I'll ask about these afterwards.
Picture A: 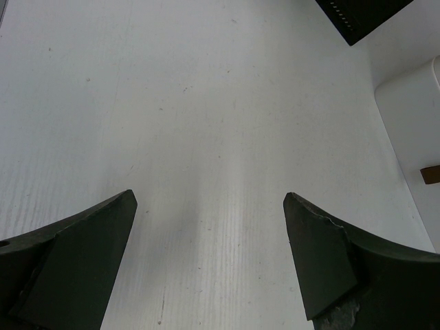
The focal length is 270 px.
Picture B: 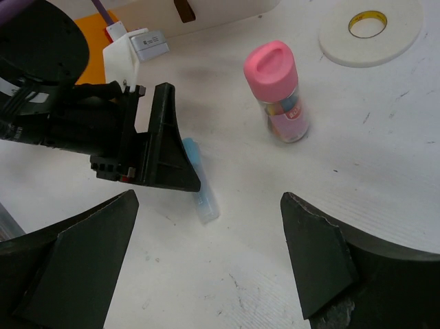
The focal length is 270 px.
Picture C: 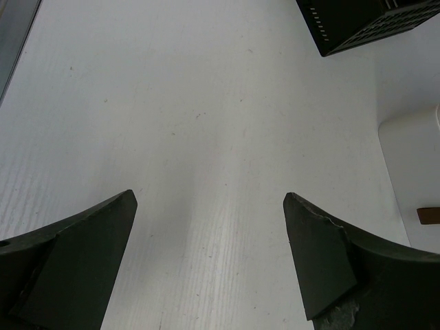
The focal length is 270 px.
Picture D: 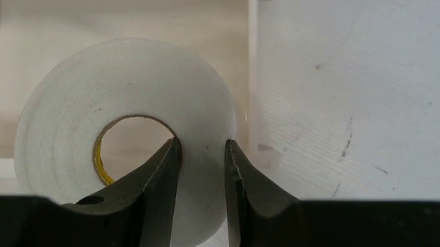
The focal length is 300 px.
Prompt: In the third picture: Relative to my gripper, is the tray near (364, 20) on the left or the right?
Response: From what I can see, right.

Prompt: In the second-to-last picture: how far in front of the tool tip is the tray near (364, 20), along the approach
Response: 10.0 in more.

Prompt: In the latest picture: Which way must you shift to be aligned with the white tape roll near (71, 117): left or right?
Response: Left, judging by the image.

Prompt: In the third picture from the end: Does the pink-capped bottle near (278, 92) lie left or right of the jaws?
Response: Pretty sure it's right.

